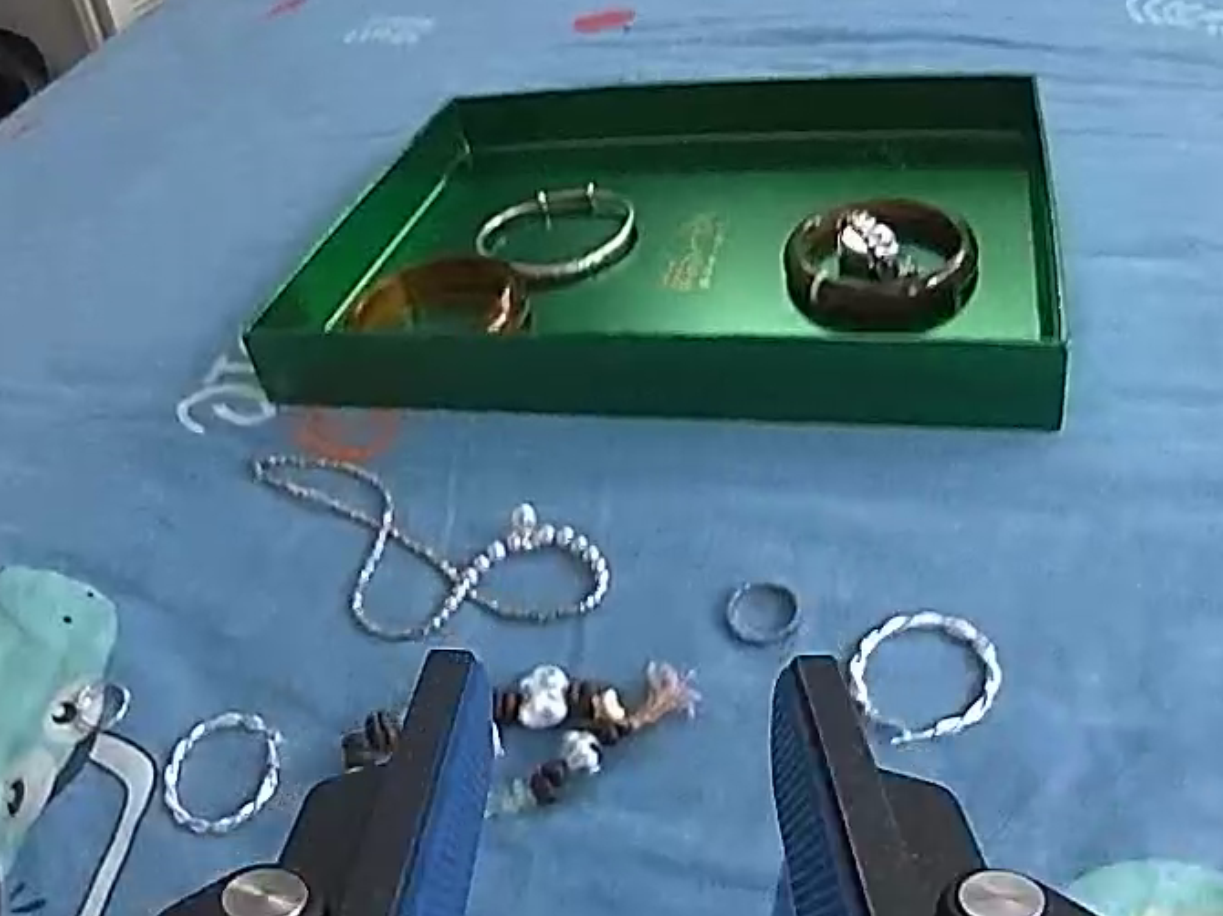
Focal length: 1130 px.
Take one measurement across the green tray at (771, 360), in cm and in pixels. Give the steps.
Real size ≈ 30.8 cm
Edge pixels: (326, 236), (1058, 253)
Size in pixels = √((1058 - 326)² + (253 - 236)²) = 732 px
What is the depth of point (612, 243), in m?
0.469
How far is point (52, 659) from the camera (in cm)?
34.4
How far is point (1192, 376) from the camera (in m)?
0.353
